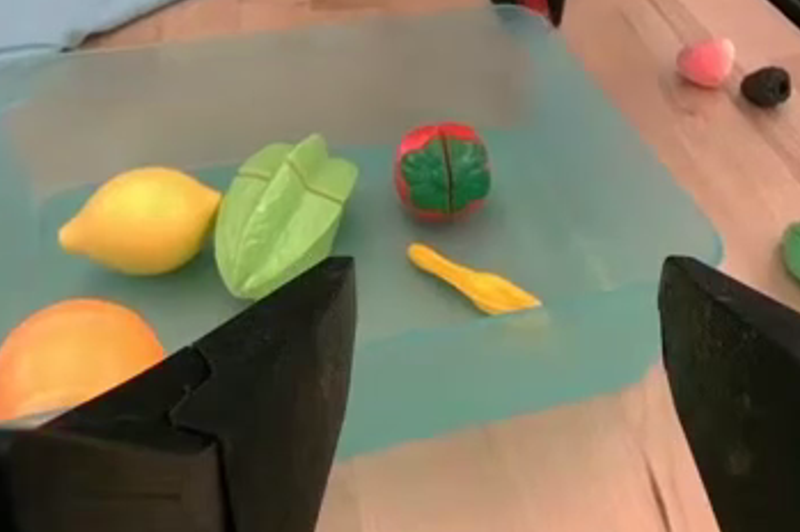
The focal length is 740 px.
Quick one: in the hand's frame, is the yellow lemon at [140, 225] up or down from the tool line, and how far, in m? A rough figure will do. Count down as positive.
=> 0.07
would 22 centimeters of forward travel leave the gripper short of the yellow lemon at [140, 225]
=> No.
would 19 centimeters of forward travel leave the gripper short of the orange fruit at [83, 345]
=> No.
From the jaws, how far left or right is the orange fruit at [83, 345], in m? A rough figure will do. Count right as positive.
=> -0.12
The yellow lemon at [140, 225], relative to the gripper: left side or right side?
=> left
